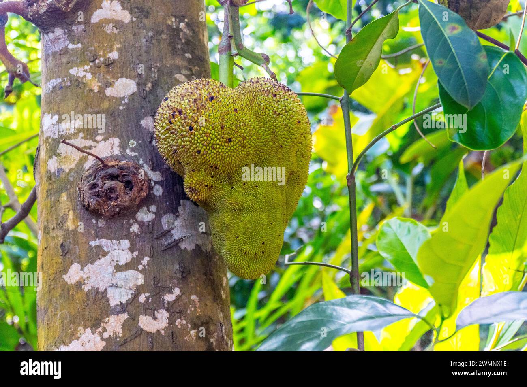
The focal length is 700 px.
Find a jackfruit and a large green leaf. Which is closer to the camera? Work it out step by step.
Jackfruit: at (238, 163), depth ~ 92.0 cm
Large green leaf: at (461, 238), depth ~ 78.4 cm
Comparison: 78.4 < 92.0
Closer to the camera: large green leaf
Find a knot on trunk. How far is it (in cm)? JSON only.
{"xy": [112, 188], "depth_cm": 87.1}
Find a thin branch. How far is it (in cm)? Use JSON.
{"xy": [389, 131], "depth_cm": 95.7}
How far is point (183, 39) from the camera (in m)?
1.004
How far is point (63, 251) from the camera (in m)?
0.877
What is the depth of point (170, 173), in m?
0.930
